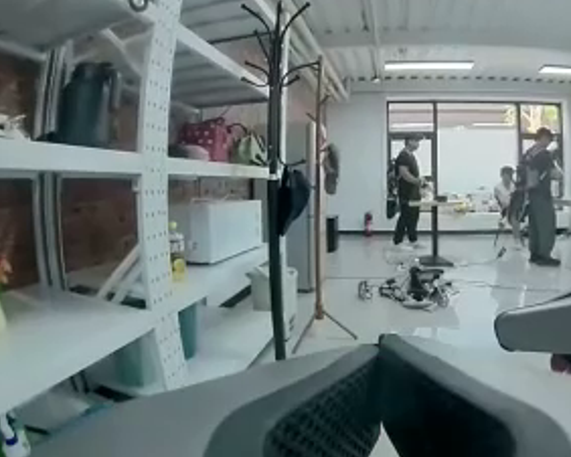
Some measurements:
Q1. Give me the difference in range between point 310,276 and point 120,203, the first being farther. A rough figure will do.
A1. 1.1 metres.

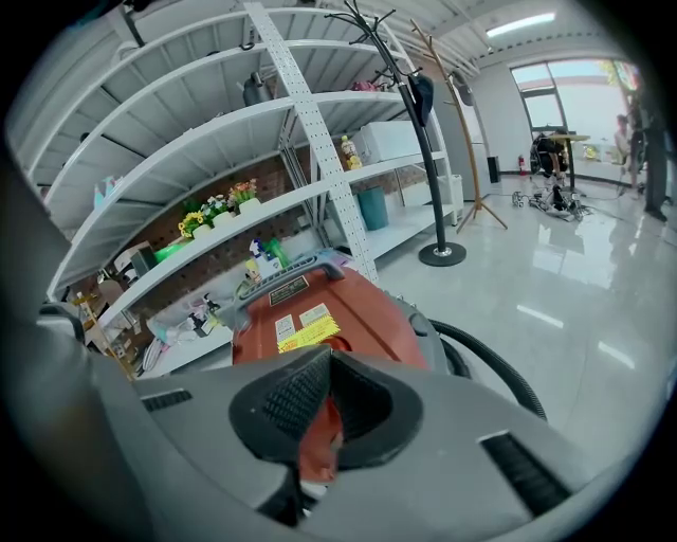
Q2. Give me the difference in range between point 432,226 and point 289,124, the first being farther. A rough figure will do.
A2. 0.6 metres.

